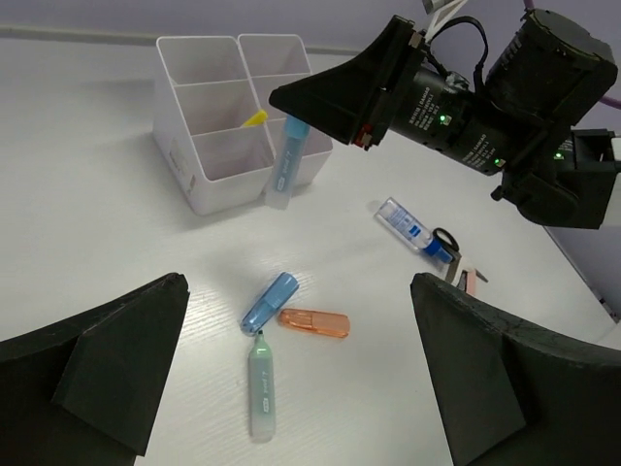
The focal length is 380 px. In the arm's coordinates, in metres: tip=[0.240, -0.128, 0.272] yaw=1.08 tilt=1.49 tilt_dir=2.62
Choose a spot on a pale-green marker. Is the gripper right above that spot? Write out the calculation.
Pale-green marker: pixel (259, 358)
Where the gripper would land: (200, 402)
Gap right in the picture ≈ 0.051 m
Gap up in the picture ≈ 0.043 m
Picture right, in the arm's axes = (cos(yaw), sin(yaw)) = (cos(1.08), sin(1.08)) = (0.471, 0.882)
Picture up, in the arm's axes = (-sin(yaw), cos(yaw)) = (-0.882, 0.471)
Move = gap right × picture right + gap up × picture up = 0.051 × (0.471, 0.882) + 0.043 × (-0.882, 0.471) = (-0.014, 0.065) m
Target = tip + move = (0.240, -0.128) + (-0.014, 0.065) = (0.226, -0.063) m
Distance to move = √((-0.014)² + 0.065²) = 0.066 m
Lined up (within 0.02 m)? 0.066 ≥ 0.02, so no
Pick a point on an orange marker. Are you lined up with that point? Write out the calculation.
Orange marker: pixel (317, 322)
Where the gripper would land: (200, 402)
Gap right in the picture ≈ 0.115 m
Gap up in the picture ≈ 0.091 m
Picture right, in the arm's axes = (cos(yaw), sin(yaw)) = (cos(1.08), sin(1.08)) = (0.471, 0.882)
Picture up, in the arm's axes = (-sin(yaw), cos(yaw)) = (-0.882, 0.471)
Move = gap right × picture right + gap up × picture up = 0.115 × (0.471, 0.882) + 0.091 × (-0.882, 0.471) = (-0.026, 0.144) m
Target = tip + move = (0.240, -0.128) + (-0.026, 0.144) = (0.214, 0.016) m
Distance to move = √((-0.026)² + 0.144²) = 0.146 m
Lined up (within 0.02 m)? 0.146 ≥ 0.02, so no
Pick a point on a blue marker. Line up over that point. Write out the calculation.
Blue marker: pixel (296, 130)
Where the gripper would land: (200, 402)
Gap right in the picture ≈ 0.026 m
Gap up in the picture ≈ 0.194 m
Picture right, in the arm's axes = (cos(yaw), sin(yaw)) = (cos(1.08), sin(1.08)) = (0.471, 0.882)
Picture up, in the arm's axes = (-sin(yaw), cos(yaw)) = (-0.882, 0.471)
Move = gap right × picture right + gap up × picture up = 0.026 × (0.471, 0.882) + 0.194 × (-0.882, 0.471) = (-0.159, 0.114) m
Target = tip + move = (0.240, -0.128) + (-0.159, 0.114) = (0.081, -0.014) m
Distance to move = √((-0.159)² + 0.114²) = 0.196 m
Lined up already (within 0.02 m)? 0.196 ≥ 0.02, so no
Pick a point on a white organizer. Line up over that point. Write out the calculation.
White organizer: pixel (216, 154)
Where the gripper would land: (200, 402)
Gap right in the picture ≈ -0.031 m, after correcting for the viewing angle (in raw pixels, the point is right of the landing spot)
Gap up in the picture ≈ 0.259 m
Picture right, in the arm's axes = (cos(yaw), sin(yaw)) = (cos(1.08), sin(1.08)) = (0.471, 0.882)
Picture up, in the arm's axes = (-sin(yaw), cos(yaw)) = (-0.882, 0.471)
Move = gap right × picture right + gap up × picture up = -0.031 × (0.471, 0.882) + 0.259 × (-0.882, 0.471) = (-0.243, 0.095) m
Target = tip + move = (0.240, -0.128) + (-0.243, 0.095) = (-0.003, -0.033) m
Distance to move = √((-0.243)² + 0.095²) = 0.261 m
Lined up already (within 0.02 m)? 0.261 ≥ 0.02, so no
